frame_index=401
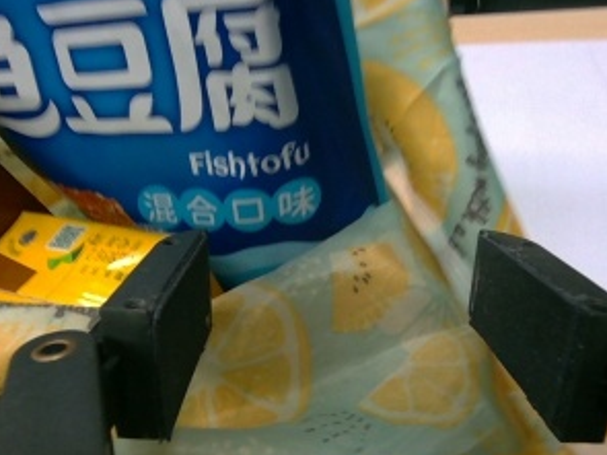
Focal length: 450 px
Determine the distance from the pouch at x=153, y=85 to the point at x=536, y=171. 22.0 cm
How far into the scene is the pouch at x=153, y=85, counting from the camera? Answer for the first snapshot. 12.6 cm
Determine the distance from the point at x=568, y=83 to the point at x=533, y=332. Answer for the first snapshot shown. 28.9 cm
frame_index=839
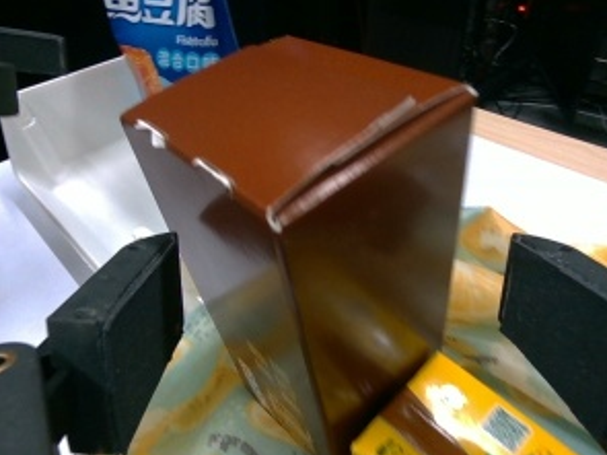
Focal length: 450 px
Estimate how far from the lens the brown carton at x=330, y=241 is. 7.4 cm
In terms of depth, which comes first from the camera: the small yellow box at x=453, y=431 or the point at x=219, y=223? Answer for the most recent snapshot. the point at x=219, y=223
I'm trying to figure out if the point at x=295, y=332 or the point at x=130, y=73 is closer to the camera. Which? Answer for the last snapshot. the point at x=295, y=332
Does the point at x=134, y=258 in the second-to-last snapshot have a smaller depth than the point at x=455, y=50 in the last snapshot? yep
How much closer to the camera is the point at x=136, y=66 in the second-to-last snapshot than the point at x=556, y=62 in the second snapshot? 149.3 cm
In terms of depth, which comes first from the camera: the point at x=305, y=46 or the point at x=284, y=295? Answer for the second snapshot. the point at x=284, y=295
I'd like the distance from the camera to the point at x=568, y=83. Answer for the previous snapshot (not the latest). 30.2 cm
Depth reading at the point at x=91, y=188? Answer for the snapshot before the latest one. 15.1 cm
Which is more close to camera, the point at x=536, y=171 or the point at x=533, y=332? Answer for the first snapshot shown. the point at x=533, y=332
